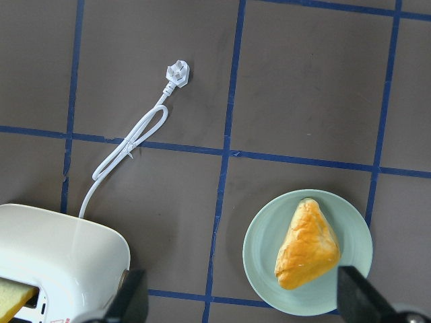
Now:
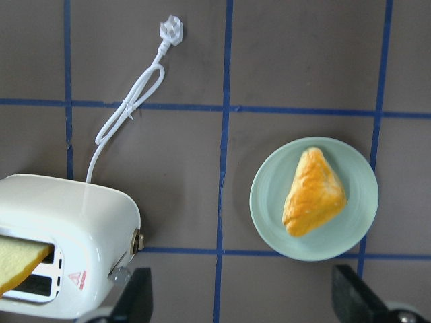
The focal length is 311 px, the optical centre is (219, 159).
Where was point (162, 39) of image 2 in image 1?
[168, 81]
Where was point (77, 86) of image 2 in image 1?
[79, 120]
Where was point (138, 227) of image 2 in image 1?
[127, 268]
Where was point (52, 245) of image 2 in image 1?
[37, 288]
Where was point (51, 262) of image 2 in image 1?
[34, 306]
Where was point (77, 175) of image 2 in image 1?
[71, 208]
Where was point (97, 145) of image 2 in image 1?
[94, 180]
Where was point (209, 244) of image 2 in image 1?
[198, 290]
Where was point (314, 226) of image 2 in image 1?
[306, 279]
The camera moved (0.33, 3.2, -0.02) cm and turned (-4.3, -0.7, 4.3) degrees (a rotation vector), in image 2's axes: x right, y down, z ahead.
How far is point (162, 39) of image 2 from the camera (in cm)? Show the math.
In image 1: (168, 81)
Lens distortion: small
With the camera's turn undone = (168, 81) rotated by (4.3, 0.7, -4.3) degrees = (164, 60)
Disparity in y = 60 - 39 = 21 px
Pixels from centre = 60 - 159 = -99 px
Depth = (focal length * move down - pixels from centre * move ahead) / disparity = (311 * 3.2 - (-99) * (-0.02)) / 21 = (995.2 - 1.98) / 21 = 993.22 / 21 = 47.3 cm
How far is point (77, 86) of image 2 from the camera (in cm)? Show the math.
In image 1: (79, 120)
Lens distortion: small
With the camera's turn undone = (79, 120) rotated by (4.3, 0.7, -4.3) degrees = (79, 107)
Disparity in y = 107 - 86 = 21 px
Pixels from centre = 107 - 159 = -52 px
Depth = (focal length * move down - pixels from centre * move ahead) / disparity = (311 * 3.2 - (-52) * (-0.02)) / 21 = (995.2 - 1.04) / 21 = 994.16 / 21 = 47.3 cm
